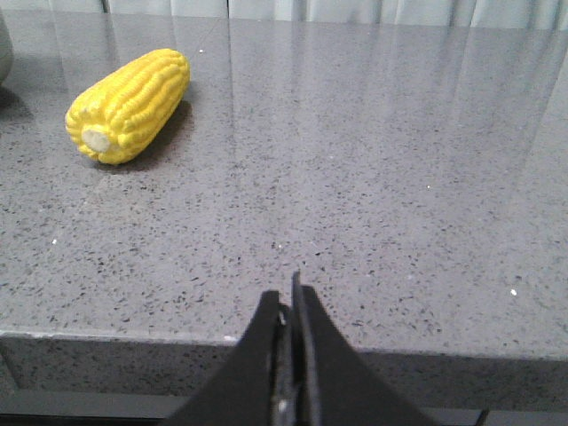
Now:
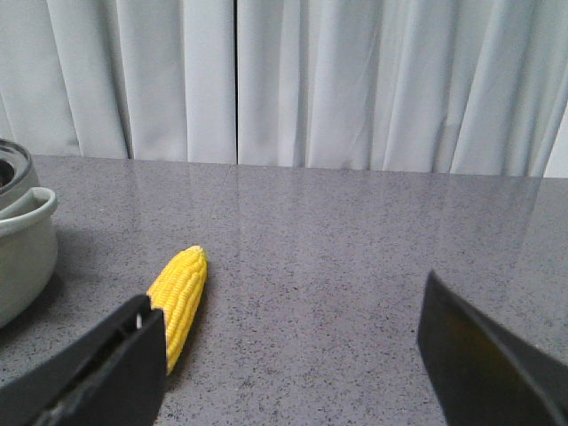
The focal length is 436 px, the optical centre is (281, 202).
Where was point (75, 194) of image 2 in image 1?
[41, 34]
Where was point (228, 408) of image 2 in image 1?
[215, 184]
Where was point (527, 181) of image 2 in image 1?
[558, 33]
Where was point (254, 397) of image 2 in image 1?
[247, 176]
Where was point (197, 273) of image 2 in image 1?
[177, 66]
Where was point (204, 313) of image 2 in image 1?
[188, 116]
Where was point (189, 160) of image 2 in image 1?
[173, 14]
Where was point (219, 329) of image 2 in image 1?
[206, 128]
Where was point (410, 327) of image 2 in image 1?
[433, 127]
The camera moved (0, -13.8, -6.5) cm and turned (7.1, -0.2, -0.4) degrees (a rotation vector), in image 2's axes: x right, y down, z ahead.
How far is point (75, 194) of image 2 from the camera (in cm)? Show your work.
Match in image 1: (41, 34)
Lens distortion: small
With the camera's turn undone = (41, 34) rotated by (-7.1, 0.2, 0.4) degrees = (53, 92)
Shift in y = 92 - 194 = -102 px
Pixels from centre = 92 - 202 = -110 px
Depth = (focal length * move down - pixels from centre * move ahead) / shift = (436 * (-13.8) - (-110) * (-6.5)) / (-102) = (-6016.8 - 715) / (-102) = -6731.8 / (-102) = 66.0 cm
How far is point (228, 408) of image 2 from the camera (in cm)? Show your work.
Match in image 1: (215, 184)
Lens distortion: small
With the camera's turn undone = (215, 184) rotated by (-7.1, 0.2, 0.4) degrees = (216, 238)
Shift in y = 238 - 408 = -170 px
Pixels from centre = 238 - 202 = 36 px
Depth = (focal length * move down - pixels from centre * move ahead) / shift = (436 * (-13.8) - 36 * (-6.5)) / (-170) = (-6016.8 - (-234)) / (-170) = -5782.8 / (-170) = 34.0 cm
